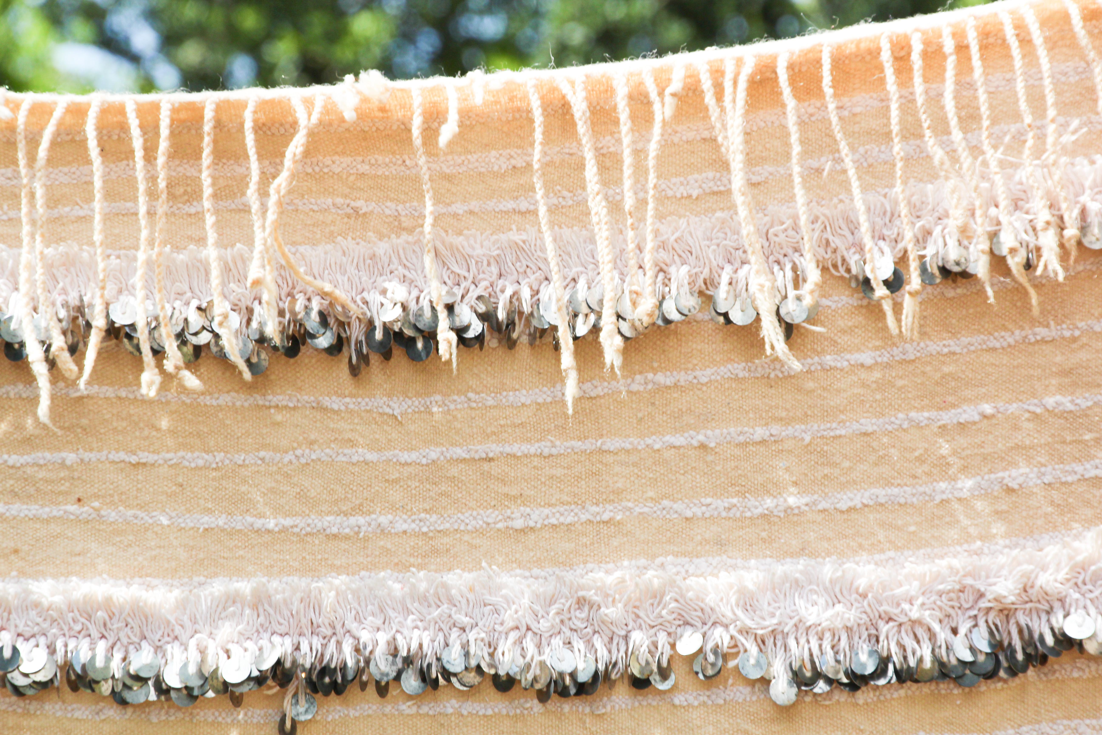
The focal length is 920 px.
- Depth estimate for the loose hanging thread at <553, 257>, please. I need it in cm. Just the number.
= 41.5
- Along whichever side is longest, how long is the loose hanging thread at <553, 257> (cm)? Just the number.
= 15.0
